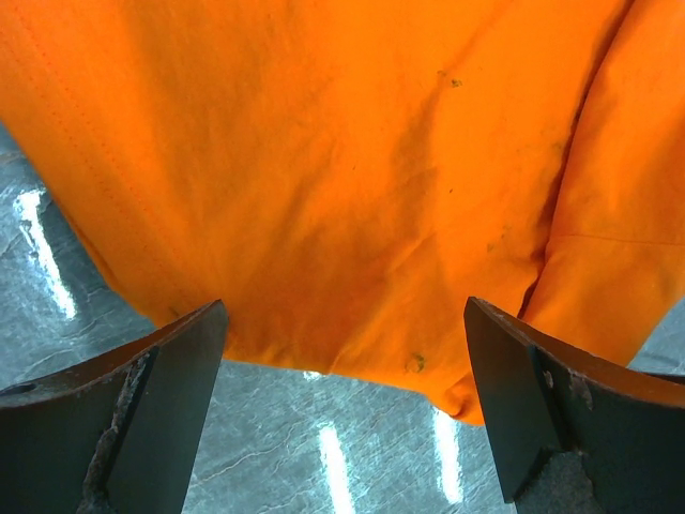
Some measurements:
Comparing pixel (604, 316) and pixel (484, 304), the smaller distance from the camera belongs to pixel (484, 304).
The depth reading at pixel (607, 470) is 0.07 metres.
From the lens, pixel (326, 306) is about 0.17 metres away.
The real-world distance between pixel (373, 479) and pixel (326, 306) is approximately 0.10 metres.
